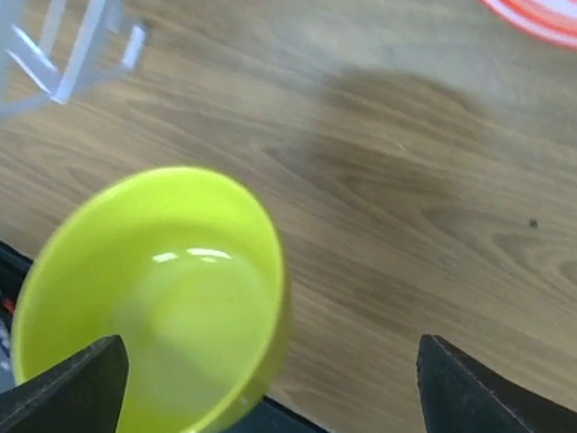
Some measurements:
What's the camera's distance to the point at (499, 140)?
24.7 cm
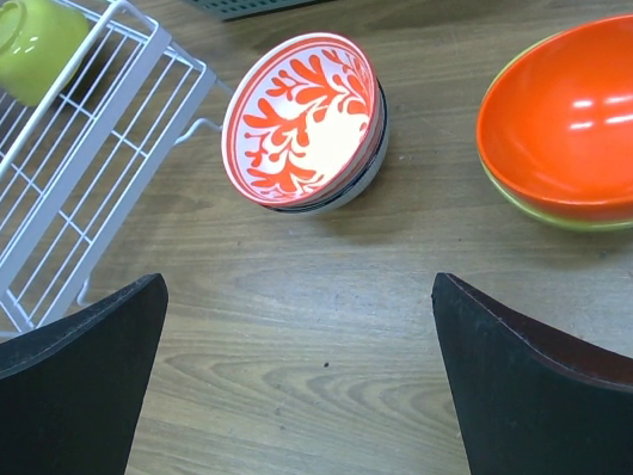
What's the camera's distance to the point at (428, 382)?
28.6 cm
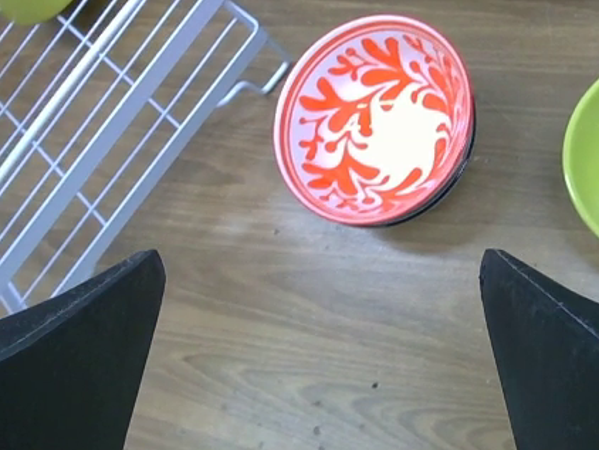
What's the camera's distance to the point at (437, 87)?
30.5 cm
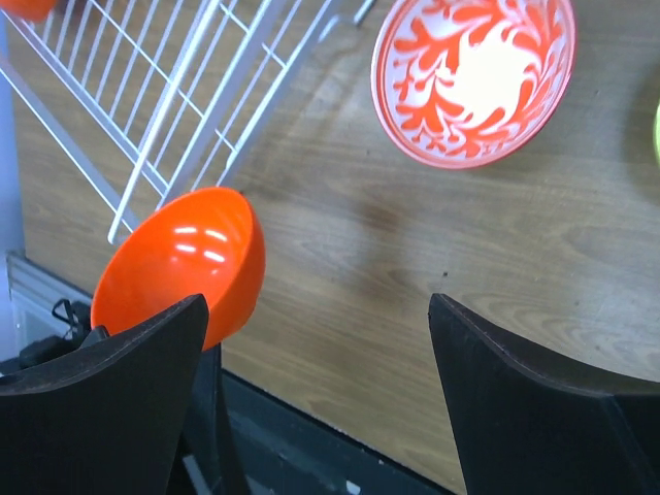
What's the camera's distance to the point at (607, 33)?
25.0 cm
